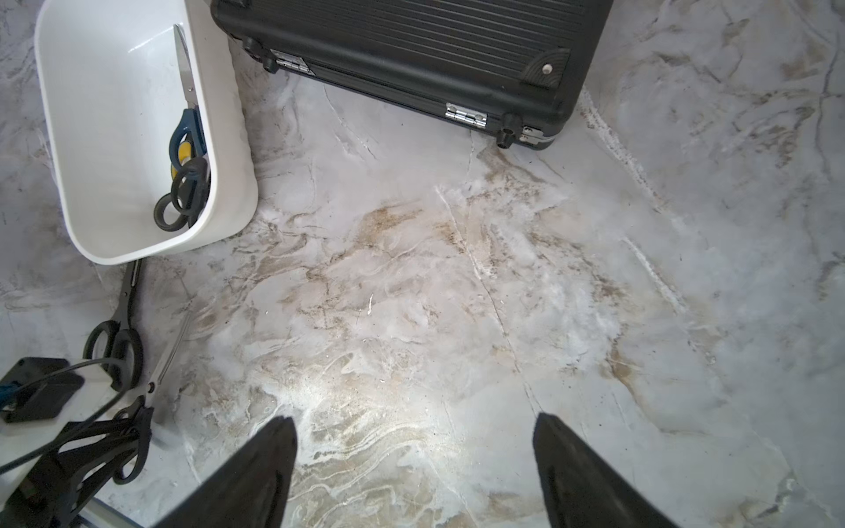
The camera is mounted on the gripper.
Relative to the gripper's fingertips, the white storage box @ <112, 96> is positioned 316 millimetres to the left, 95 millimetres up and 278 millimetres forward.
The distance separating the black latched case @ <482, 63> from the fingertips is 209 millimetres.
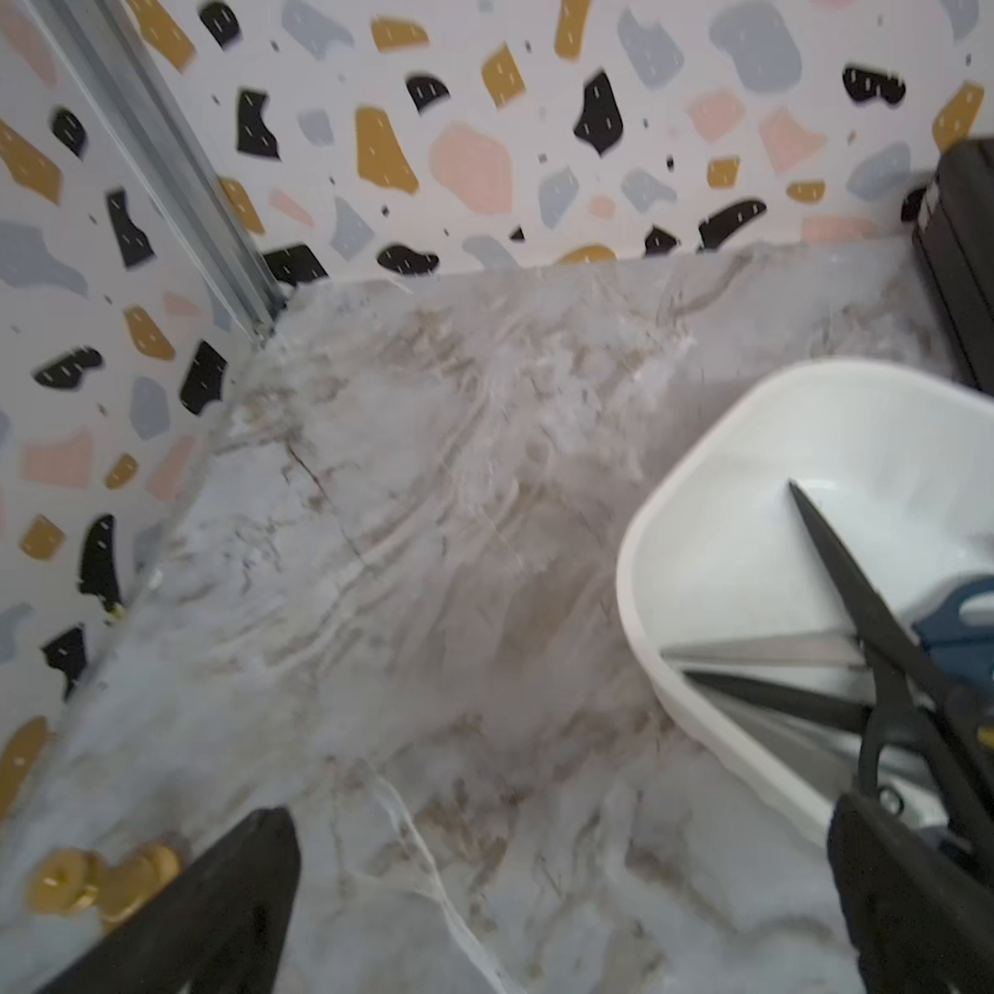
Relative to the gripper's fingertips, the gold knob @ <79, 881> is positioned 147 millimetres to the left, 81 millimetres down and 40 millimetres forward.
